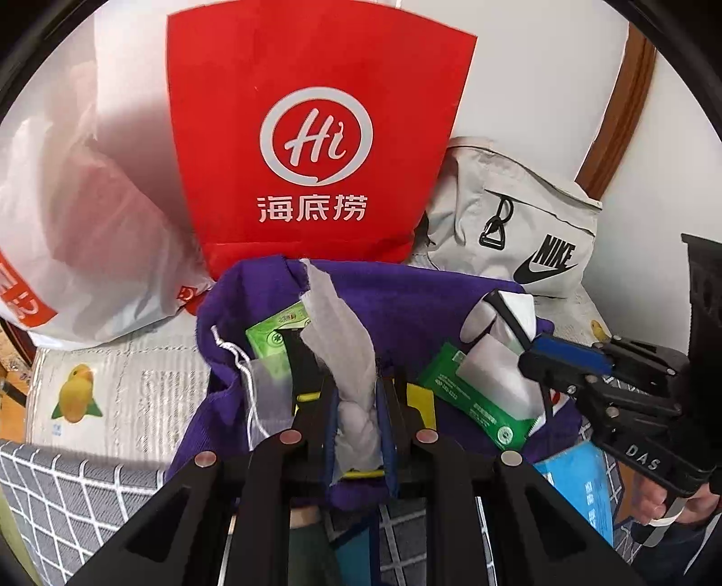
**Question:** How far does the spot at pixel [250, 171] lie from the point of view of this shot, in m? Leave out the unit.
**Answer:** 0.19

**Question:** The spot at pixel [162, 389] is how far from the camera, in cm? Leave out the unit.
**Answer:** 20

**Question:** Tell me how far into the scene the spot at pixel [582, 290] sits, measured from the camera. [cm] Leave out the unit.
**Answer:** 41

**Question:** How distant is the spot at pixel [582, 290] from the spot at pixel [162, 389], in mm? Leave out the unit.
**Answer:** 666

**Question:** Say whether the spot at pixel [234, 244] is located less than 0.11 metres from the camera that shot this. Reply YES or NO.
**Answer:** NO

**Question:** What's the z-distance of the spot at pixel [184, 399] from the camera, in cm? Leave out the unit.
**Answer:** 20

